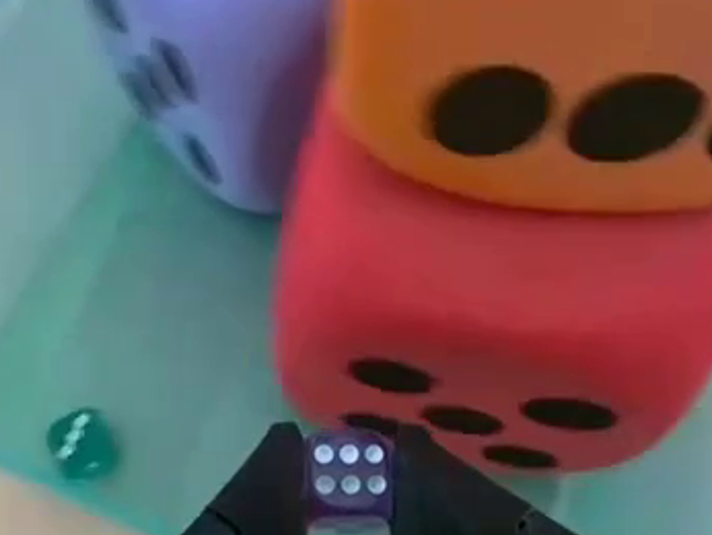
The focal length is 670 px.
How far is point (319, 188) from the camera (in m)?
0.116
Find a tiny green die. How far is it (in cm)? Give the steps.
Position in the image: (81, 445)
Opposite edges: (66, 414), (99, 479)
Size in the image = √((99 − 66)² + (479 − 414)²) = 73 px
Actual size ≈ 2.0 cm
Depth = focal length × actual size / size in the image = 670 × 2.0 / 73 = 18.4 cm
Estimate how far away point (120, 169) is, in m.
0.222
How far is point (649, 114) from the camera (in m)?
0.082
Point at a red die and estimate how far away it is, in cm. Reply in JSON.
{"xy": [488, 328], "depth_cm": 10.8}
